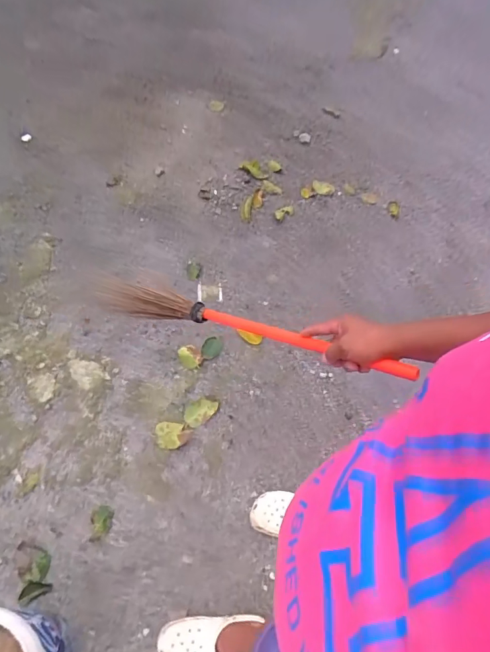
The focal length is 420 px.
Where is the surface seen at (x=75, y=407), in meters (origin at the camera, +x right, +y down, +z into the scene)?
(-0.572, 0.273, 1.401)

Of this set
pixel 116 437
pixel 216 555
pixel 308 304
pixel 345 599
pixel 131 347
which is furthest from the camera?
pixel 308 304

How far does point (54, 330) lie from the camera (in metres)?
1.575

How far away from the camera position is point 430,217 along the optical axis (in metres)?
1.968

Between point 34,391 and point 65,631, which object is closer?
point 65,631

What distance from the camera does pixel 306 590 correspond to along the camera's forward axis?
281 millimetres

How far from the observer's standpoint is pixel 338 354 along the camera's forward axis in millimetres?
621

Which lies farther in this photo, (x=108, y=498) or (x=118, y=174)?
(x=118, y=174)

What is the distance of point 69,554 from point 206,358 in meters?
0.729

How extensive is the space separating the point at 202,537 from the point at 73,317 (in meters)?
0.931

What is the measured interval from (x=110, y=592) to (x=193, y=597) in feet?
0.772

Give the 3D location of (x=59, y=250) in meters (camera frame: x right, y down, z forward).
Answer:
(-0.764, -0.310, 1.718)

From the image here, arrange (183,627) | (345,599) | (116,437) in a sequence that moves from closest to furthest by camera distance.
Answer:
(345,599) < (183,627) < (116,437)

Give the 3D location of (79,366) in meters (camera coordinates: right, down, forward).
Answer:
(-0.586, 0.142, 1.470)

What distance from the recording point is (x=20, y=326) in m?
1.563

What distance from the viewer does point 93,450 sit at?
133.8cm

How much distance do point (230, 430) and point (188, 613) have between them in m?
0.521

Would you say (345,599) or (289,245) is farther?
(289,245)

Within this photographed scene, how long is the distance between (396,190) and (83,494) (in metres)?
1.835

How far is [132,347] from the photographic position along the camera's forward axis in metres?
1.536

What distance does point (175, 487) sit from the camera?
1313 millimetres

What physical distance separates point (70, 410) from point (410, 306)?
54.37 inches

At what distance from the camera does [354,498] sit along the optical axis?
0.269m
